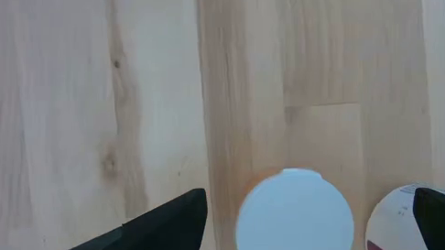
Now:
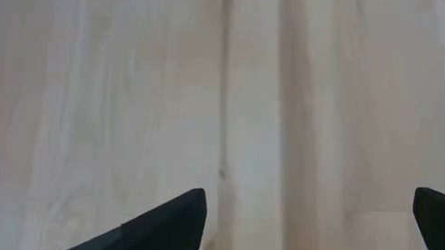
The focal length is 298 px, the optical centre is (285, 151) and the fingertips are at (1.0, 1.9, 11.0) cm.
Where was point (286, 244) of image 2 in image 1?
[211, 149]
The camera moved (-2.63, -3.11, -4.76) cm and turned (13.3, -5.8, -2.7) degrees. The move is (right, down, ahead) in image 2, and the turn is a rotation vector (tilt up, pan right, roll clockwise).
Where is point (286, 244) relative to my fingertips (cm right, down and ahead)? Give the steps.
Same point in image 1: (211, 149)
Lens distortion: small
With the camera's turn undone = (211, 149) rotated by (-13.3, 5.8, 2.7) degrees = (240, 216)
Shift in x = 240 - 286 = -46 px
Pixels from centre = 240 - 285 = -45 px
Depth = (focal length · move right - pixels from centre · move ahead) / shift = (298 · (-2.63) - (-45) · (-4.76)) / (-46) = (-783.74 - 214.2) / (-46) = -997.94 / (-46) = 21.7 cm
Right of the camera = (x - centre x) · depth / focal length = (286 - 285) · 21.7 / 298 = 0.1 cm
Down from the camera = (y - centre y) · depth / focal length = (244 - 151) · 21.7 / 298 = 6.8 cm
Offset = (right, down, depth) - fingertips = (0.1, 6.8, 21.7) - (1.0, 1.9, 11.0) = (-0.9, 4.9, 10.7) cm
Would the fingertips close on that exact spot? no
